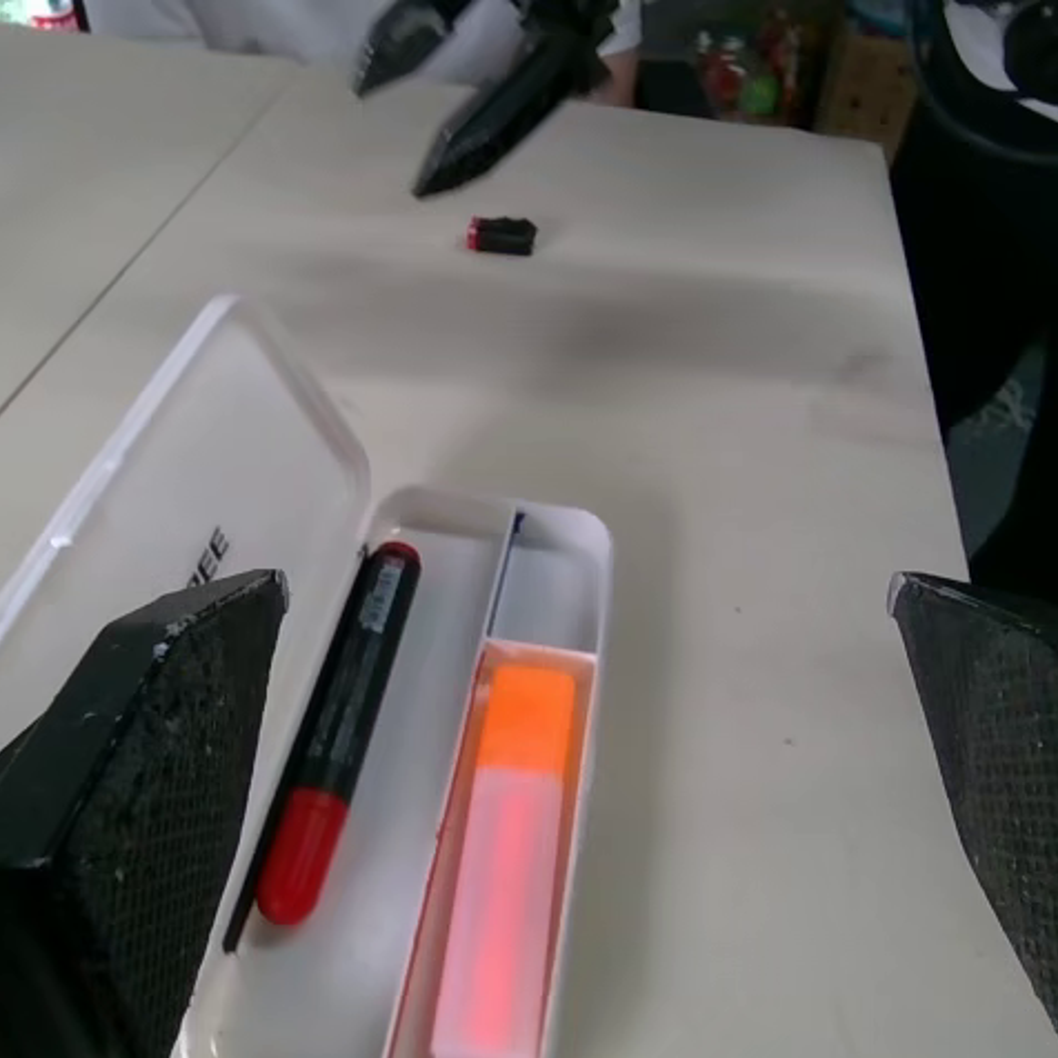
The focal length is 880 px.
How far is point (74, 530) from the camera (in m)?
0.197
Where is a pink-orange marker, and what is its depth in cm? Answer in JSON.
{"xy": [498, 934], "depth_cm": 22.5}
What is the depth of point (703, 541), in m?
0.333
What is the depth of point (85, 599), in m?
0.201
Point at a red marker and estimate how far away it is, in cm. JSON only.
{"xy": [341, 716], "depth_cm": 25.8}
